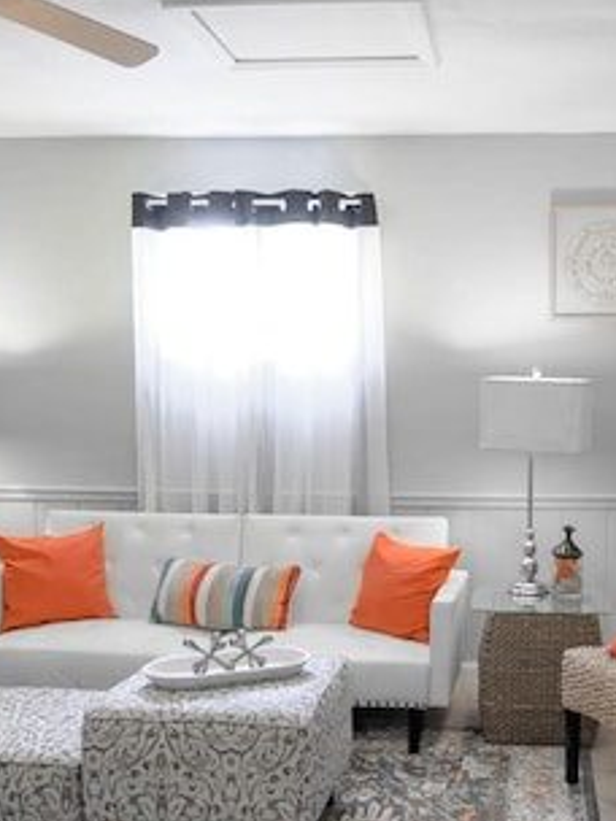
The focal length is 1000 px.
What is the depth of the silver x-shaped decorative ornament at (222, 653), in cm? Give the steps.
Endpoints: (184, 647), (272, 636)
Physical span ≈ 26.8 cm
Span in the image = sqrt((272 - 184)^2 + (647 - 636)^2) = 89 px
Depth = focal length * physical span / span in the image = 1000 * 26.8 / 89 = 301.1 cm
